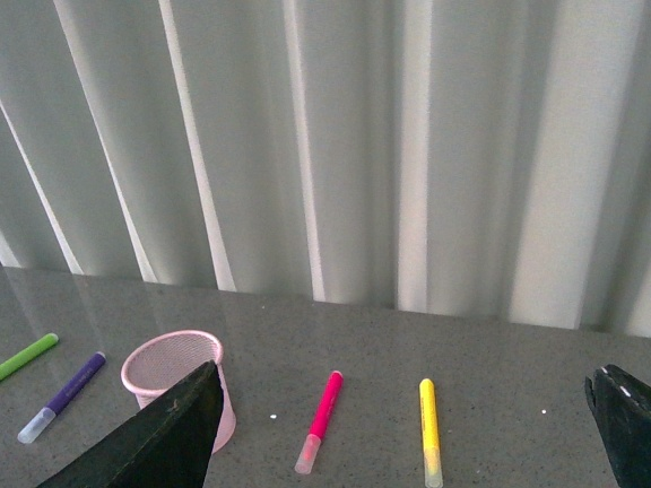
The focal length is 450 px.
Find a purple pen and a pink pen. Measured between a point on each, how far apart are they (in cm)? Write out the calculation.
Purple pen: pixel (53, 407), depth ≈ 50.0 cm
Pink pen: pixel (318, 429), depth ≈ 46.2 cm
Offset in the image plane ≈ 30.1 cm
Depth offset = 50.0 - 46.2 = 3.8 cm
Total distance = sqrt(offset in the image plane^2 + depth offset^2) = sqrt(30.1^2 + 3.8^2) = 30.3 cm
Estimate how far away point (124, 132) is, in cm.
62.7
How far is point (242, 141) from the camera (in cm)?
61.6
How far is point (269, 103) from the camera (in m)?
0.606
